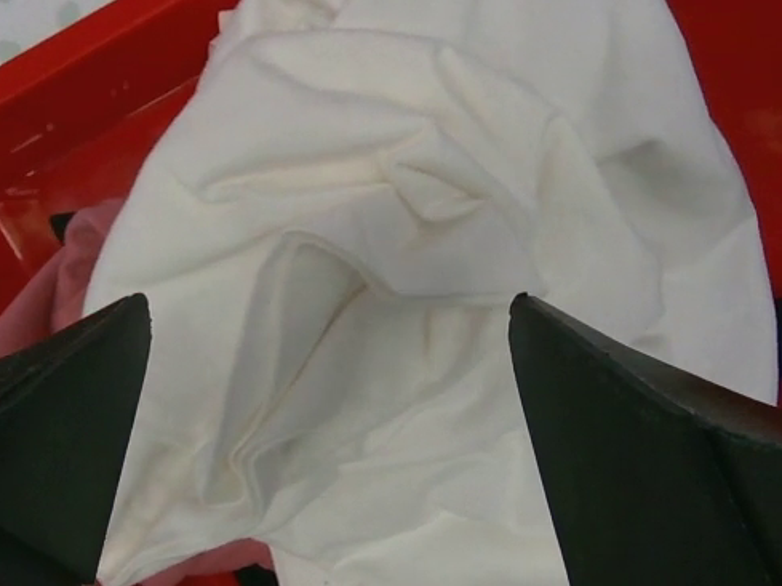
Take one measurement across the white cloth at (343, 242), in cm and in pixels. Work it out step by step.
Actual span ≈ 23.0 cm
Edges: (103, 255), (753, 221)
Apparent span = sqrt((753 - 103)^2 + (255 - 221)^2) = 651 px
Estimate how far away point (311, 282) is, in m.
0.187
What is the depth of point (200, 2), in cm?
23.7
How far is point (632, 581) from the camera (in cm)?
8.9
